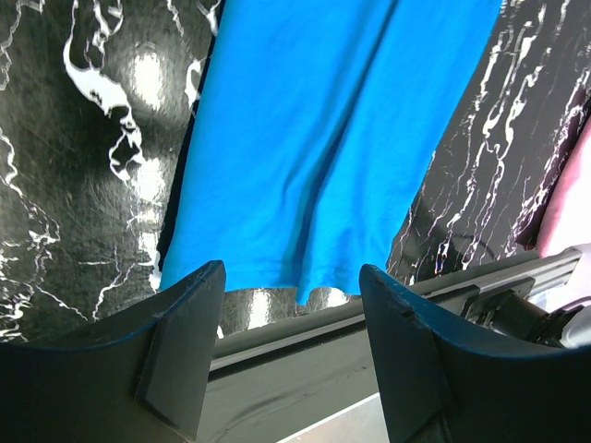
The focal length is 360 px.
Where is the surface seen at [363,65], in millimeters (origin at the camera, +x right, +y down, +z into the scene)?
(44, -107, 238)

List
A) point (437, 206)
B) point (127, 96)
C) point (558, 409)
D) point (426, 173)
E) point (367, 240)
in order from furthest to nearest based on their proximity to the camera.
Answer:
point (437, 206) → point (426, 173) → point (367, 240) → point (127, 96) → point (558, 409)

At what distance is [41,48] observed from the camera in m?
0.152

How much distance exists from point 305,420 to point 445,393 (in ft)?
1.222

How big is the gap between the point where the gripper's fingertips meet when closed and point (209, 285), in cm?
3.7

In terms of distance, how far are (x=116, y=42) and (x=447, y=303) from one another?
1.491 ft

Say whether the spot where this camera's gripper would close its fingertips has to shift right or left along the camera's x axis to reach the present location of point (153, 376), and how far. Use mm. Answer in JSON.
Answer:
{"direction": "left", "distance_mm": 30}

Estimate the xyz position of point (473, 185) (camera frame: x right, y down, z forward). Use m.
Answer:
(0.191, -0.042, 0.388)

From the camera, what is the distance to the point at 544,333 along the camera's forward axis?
1.606 ft

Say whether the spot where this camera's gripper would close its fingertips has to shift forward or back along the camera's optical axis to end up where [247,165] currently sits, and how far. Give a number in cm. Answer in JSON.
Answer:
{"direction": "forward", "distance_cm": 7.8}

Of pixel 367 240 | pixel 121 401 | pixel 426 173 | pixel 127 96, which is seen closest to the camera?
pixel 121 401

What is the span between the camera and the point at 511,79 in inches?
13.62

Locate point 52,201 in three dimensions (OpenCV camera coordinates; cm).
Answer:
(-12.2, -1.2, 17.8)

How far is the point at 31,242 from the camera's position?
0.180 metres

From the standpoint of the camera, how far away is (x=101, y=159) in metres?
0.182

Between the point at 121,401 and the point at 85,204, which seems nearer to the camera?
the point at 121,401

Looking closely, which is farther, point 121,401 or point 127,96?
point 127,96

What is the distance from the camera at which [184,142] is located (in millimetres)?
202

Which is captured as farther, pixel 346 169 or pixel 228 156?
pixel 346 169

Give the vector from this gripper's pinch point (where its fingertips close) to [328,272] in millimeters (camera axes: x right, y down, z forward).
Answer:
(28, 20, 145)

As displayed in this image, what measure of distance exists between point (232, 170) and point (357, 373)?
0.990 ft

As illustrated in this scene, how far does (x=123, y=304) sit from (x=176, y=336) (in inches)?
5.97

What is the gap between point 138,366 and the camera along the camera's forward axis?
0.071m

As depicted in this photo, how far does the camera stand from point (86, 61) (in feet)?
0.533

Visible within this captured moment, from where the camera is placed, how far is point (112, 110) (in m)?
0.176

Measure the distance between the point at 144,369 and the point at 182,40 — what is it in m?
0.165
